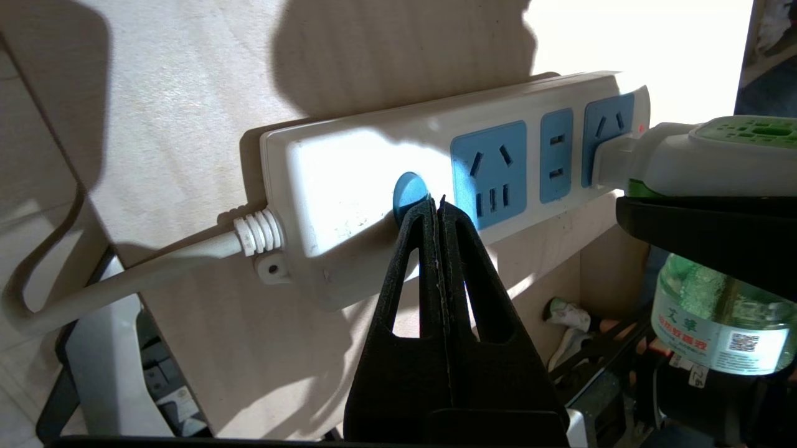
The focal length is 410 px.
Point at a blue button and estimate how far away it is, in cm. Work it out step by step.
Location: (408, 189)
Edges: (392, 208), (422, 178)
Apparent span = sqrt((422 - 392)^2 + (208 - 178)^2) = 42 px
Real span: about 1.5 cm
Depth = focal length * real span / apparent span = 410 * 1.5 / 42 = 14.6 cm
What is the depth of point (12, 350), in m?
0.733
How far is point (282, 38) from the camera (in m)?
0.130
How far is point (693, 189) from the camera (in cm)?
14.7
